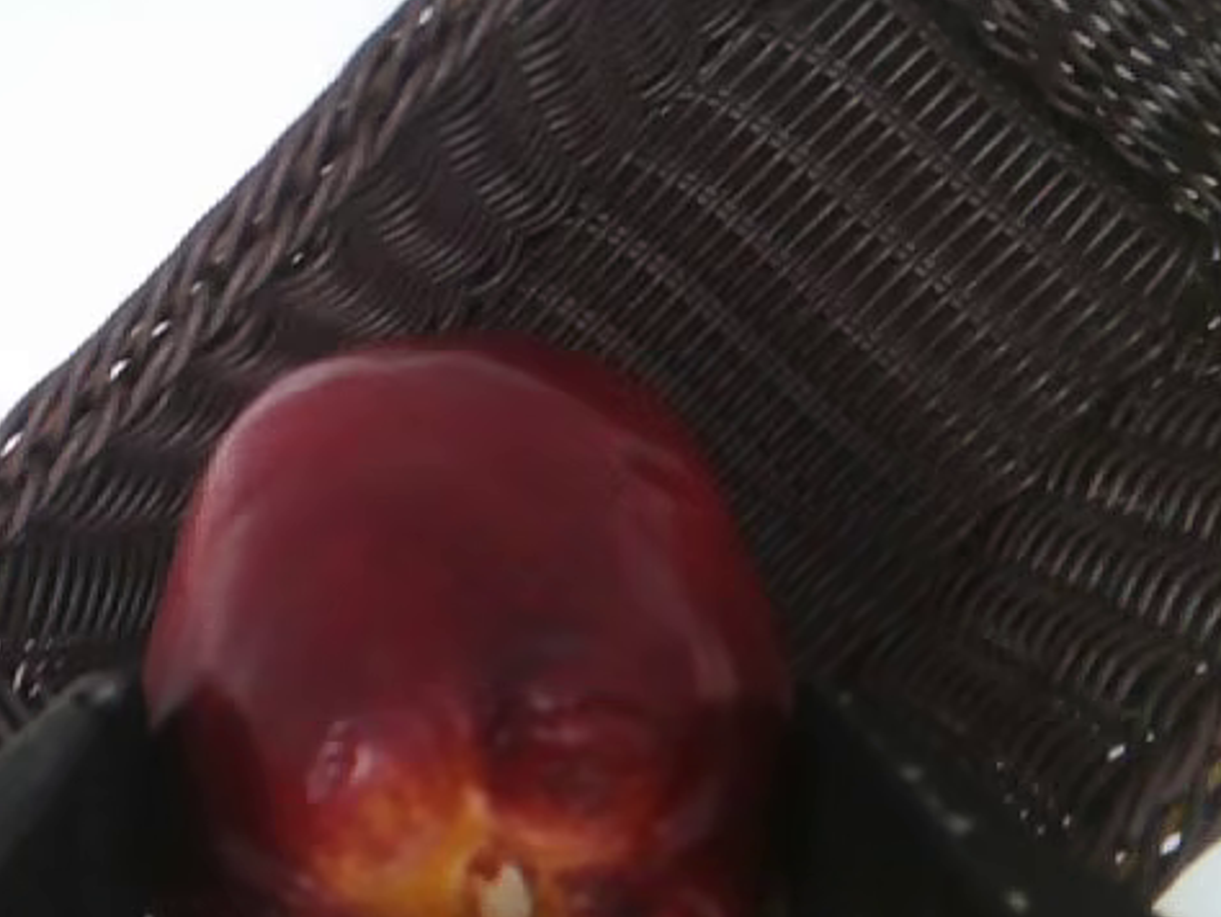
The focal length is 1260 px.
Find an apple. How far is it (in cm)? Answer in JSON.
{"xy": [467, 709], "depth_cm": 9.9}
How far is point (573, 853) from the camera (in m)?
0.099
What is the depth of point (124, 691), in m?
0.113
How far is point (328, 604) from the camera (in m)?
0.103
